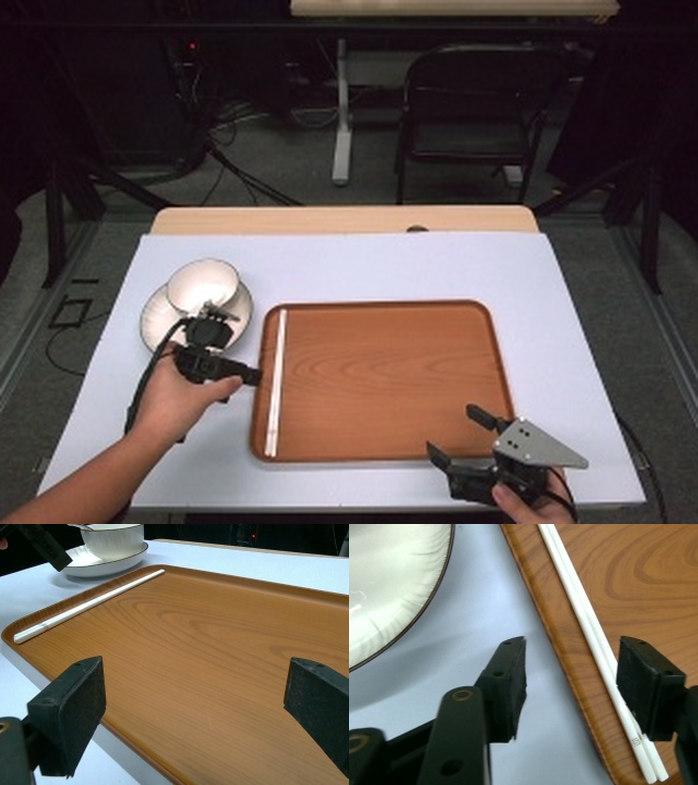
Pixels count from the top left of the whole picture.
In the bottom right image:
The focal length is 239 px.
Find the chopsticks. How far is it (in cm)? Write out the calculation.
Location: (593, 633)
Edge pixels: (592, 656), (611, 648)
Size in the image = √((611 - 592)² + (656 - 648)²) = 21 px
Physical size ≈ 1.3 cm
Depth = focal length × physical size / size in the image = 239 × 1.3 / 21 = 14.8 cm
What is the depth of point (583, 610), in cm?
15.7
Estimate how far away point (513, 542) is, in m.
0.155
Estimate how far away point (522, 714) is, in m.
0.152
